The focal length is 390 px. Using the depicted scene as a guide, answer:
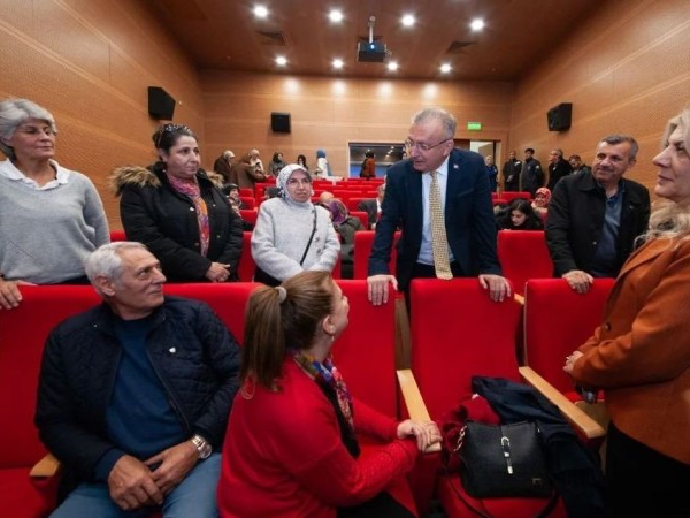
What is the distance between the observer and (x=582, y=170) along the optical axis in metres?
1.98

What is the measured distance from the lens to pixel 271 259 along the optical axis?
207 centimetres

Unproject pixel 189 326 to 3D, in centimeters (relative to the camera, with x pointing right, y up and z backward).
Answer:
(-50, -22, -133)

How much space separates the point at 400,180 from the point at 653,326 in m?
1.16

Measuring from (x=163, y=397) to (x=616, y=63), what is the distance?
311 inches

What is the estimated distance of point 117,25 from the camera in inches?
236

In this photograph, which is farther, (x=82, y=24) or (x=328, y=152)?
(x=328, y=152)

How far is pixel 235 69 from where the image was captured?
1024 cm

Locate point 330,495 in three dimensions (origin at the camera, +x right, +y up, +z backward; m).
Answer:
(-0.03, -0.56, -0.94)

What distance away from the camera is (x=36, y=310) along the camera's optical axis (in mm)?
1458

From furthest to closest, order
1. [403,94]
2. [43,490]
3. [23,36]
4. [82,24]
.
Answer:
[403,94] → [82,24] → [23,36] → [43,490]

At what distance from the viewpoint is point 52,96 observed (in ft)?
15.0

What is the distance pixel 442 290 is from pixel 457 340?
0.22 m

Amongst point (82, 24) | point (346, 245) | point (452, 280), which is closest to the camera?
point (452, 280)

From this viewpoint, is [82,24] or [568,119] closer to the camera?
[82,24]

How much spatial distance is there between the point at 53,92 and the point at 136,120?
85.2 inches

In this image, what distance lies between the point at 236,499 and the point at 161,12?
8.46m

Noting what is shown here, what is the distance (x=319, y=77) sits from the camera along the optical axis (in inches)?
410

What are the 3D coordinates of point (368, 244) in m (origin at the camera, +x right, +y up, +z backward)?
(0.17, 0.10, -2.72)

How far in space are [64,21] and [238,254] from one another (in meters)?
4.57

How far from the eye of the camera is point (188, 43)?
8.56 m

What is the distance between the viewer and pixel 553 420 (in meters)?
1.18
